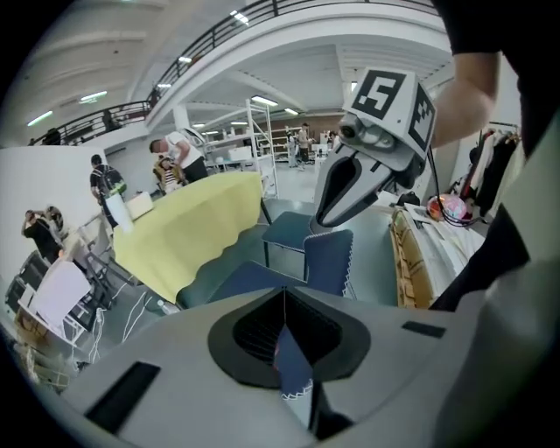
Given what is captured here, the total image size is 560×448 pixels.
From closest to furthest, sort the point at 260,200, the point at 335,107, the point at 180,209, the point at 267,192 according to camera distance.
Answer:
the point at 180,209
the point at 260,200
the point at 267,192
the point at 335,107

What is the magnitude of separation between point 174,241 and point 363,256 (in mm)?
1472

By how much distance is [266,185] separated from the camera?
2.681m

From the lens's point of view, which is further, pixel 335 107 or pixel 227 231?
pixel 335 107

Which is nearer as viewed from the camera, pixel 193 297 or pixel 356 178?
pixel 356 178

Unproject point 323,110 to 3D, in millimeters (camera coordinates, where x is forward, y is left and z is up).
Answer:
(5249, -2010, 5429)

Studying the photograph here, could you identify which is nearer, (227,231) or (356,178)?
(356,178)

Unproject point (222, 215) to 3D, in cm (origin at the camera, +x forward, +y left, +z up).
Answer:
(87.4, 41.6, 3.5)

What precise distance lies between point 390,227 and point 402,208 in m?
0.291

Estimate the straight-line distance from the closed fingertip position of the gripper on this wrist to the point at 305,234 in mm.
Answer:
735

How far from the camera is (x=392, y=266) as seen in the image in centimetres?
98.5

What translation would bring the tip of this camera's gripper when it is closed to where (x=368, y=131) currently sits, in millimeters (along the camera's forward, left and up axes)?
(9, -91, 156)

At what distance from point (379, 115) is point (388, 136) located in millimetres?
26

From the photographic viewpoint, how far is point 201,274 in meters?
1.178

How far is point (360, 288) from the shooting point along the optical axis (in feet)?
2.932

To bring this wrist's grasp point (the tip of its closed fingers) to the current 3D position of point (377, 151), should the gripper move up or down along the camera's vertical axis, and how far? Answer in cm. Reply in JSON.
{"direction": "up", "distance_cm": 13.0}

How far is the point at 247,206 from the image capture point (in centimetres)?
108.9

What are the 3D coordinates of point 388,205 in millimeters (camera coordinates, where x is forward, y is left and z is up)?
(2248, -2130, 313)

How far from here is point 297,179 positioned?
163.42 inches

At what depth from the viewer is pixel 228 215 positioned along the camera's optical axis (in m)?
0.923

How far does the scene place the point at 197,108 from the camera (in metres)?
2.892

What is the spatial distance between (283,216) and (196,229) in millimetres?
628

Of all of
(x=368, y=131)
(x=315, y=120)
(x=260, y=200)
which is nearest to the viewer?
(x=368, y=131)

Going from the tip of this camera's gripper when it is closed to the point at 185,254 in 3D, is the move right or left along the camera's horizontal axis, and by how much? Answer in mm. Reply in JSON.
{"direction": "left", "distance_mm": 565}

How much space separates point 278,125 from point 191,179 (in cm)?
669.8

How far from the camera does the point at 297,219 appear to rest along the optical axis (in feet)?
3.236

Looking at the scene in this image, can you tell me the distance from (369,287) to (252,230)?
1431 millimetres
